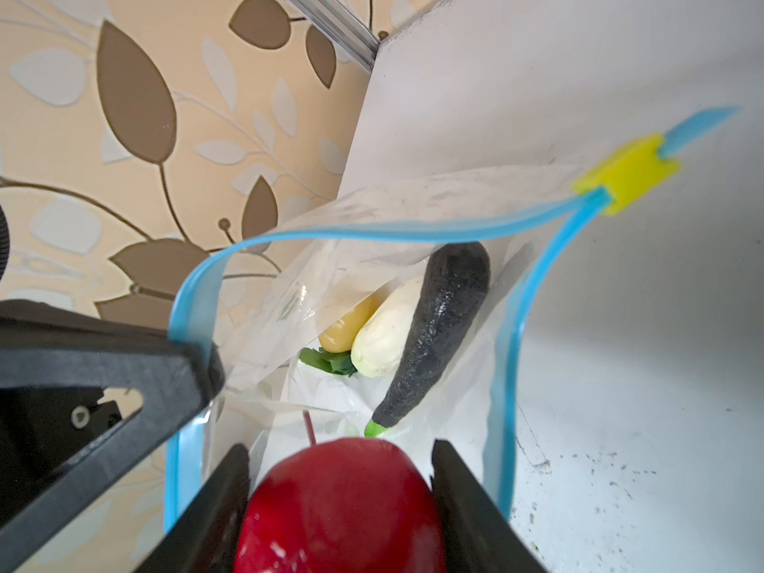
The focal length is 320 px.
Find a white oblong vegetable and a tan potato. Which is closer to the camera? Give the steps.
White oblong vegetable: at (386, 337), depth ≈ 27.0 cm
Tan potato: at (346, 327), depth ≈ 30.6 cm
Compare the depths: 27.0 < 30.6
Answer: white oblong vegetable
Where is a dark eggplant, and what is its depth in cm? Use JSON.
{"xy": [441, 327], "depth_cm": 21.5}
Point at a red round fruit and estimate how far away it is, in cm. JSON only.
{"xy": [342, 511], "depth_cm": 7.3}
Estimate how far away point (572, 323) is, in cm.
20.8
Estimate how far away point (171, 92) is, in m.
0.43
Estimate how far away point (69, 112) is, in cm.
37.4
